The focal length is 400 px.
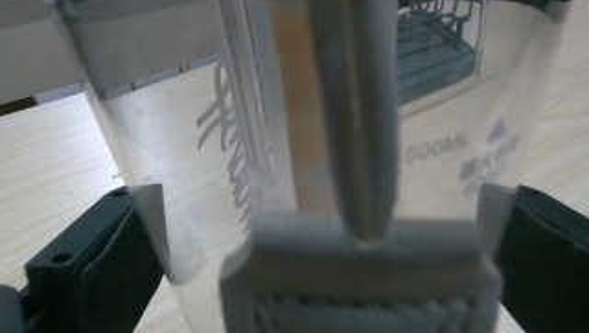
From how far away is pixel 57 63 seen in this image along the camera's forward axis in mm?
1377

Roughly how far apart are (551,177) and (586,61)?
7.68 inches

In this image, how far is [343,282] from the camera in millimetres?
53

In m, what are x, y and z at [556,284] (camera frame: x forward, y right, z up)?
(0.071, 0.047, -0.021)

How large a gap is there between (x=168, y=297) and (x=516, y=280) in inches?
6.12

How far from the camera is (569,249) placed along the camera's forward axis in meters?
0.068

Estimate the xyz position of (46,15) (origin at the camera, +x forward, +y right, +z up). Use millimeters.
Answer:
(1291, -812, 495)

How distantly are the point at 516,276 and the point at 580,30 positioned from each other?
455 millimetres

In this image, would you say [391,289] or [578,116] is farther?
[578,116]

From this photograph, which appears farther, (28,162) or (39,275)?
(28,162)

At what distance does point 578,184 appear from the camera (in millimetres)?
230

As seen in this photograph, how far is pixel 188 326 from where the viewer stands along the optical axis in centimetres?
16.7

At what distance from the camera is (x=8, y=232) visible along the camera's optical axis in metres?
0.241

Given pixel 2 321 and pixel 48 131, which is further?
pixel 48 131

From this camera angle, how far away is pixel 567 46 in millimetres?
391

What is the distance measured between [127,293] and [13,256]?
0.193m

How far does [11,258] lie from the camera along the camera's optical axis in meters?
0.222

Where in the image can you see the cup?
[339,135]
